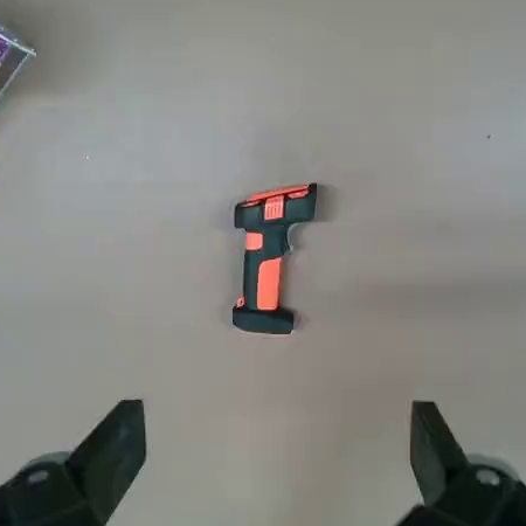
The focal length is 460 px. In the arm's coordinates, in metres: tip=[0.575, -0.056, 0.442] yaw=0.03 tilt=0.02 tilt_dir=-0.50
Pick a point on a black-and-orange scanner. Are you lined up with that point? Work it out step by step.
Black-and-orange scanner: pixel (268, 260)
Where the gripper would land: (298, 253)
Error right in the image ≈ -0.036 m
Error up in the image ≈ -0.002 m
Image right, in the arm's axes = (cos(yaw), sin(yaw)) = (cos(0.03), sin(0.03)) = (1.000, 0.030)
Image up, in the arm's axes = (-sin(yaw), cos(yaw)) = (-0.030, 1.000)
Move = error right * image right + error up * image up = -0.036 * (1.000, 0.030) + (-0.002) * (-0.030, 1.000) = (-0.036, -0.003) m
New position = tip + move = (0.575, -0.056) + (-0.036, -0.003) = (0.539, -0.059) m
Distance to move = sqrt((-0.036)^2 + (-0.003)^2) = 0.036 m
Lined up (within 0.02 m)? 0.036 >= 0.02, so no
